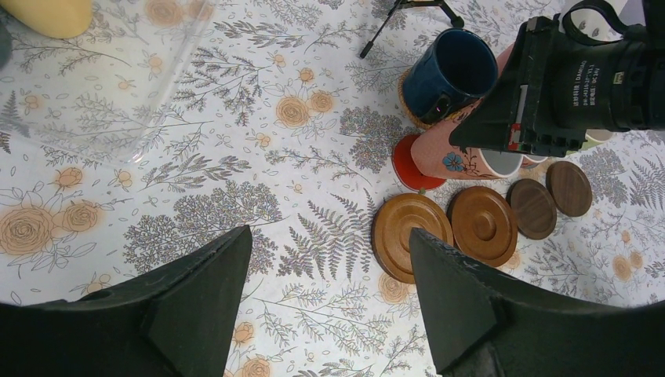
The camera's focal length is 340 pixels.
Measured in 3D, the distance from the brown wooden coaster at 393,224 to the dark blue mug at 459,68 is 0.22m.
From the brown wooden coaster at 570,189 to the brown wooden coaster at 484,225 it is 0.19m.
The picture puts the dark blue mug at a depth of 0.44m.
